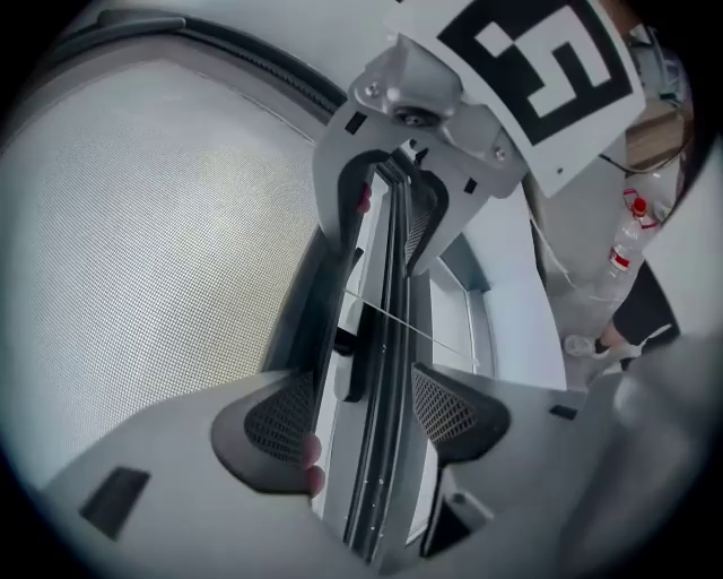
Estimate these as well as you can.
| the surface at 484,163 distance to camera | 69 mm |
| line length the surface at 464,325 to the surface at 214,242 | 868 mm |
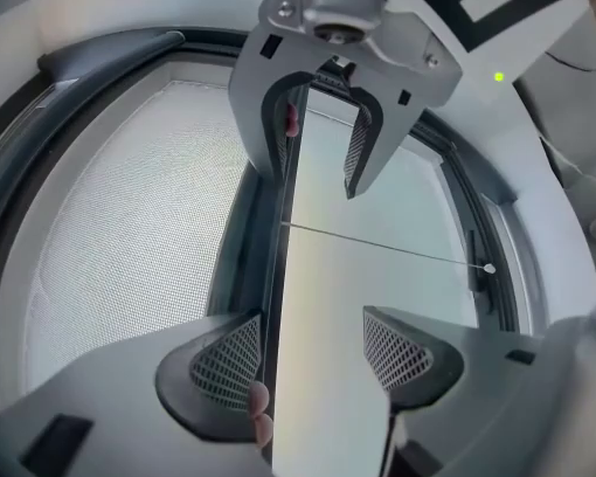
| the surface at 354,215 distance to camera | 260 mm |
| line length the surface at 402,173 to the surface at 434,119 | 214 mm |
